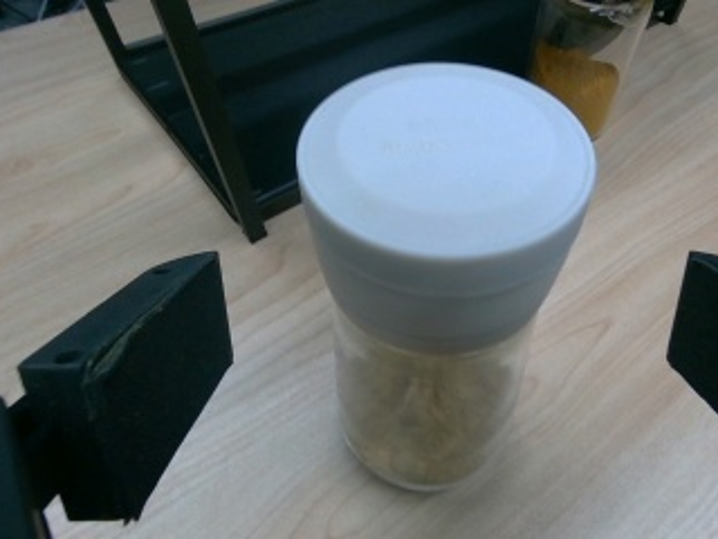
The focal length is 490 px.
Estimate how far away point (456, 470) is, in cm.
16.0
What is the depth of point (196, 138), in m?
0.283
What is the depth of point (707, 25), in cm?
39.5
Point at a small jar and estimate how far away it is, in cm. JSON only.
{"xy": [591, 30], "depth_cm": 24.9}
